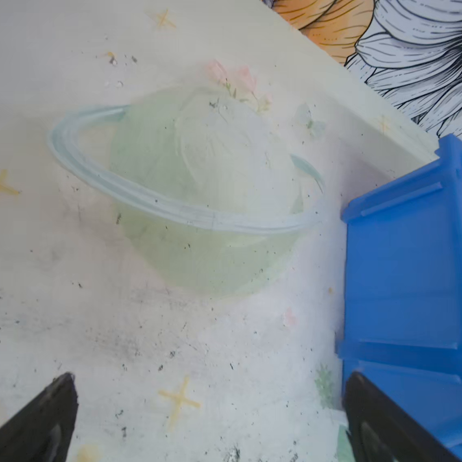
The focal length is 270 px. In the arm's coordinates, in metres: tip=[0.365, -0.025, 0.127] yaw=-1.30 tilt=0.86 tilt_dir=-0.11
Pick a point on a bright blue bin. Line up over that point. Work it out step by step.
Bright blue bin: pixel (458, 332)
Spot straight below the gripper: (145, 362)
Offset right in the image ~ 0.182 m
Offset up in the image ~ 0.018 m
Image right, in the arm's axes = (cos(yaw), sin(yaw)) = (cos(-1.30), sin(-1.30)) = (0.267, -0.964)
Image up, in the arm's axes = (-sin(yaw), cos(yaw)) = (0.964, 0.267)
Move = offset right * image right + offset up * image up = 0.182 * (0.267, -0.964) + 0.018 * (0.964, 0.267) = (0.066, -0.171) m
New position = tip + move = (0.365, -0.025) + (0.066, -0.171) = (0.431, -0.196) m
Length of the move = sqrt(0.066**2 + (-0.171)**2) = 0.183 m
Lined up to begin with (within 0.02 m)? 0.183 >= 0.02, so no
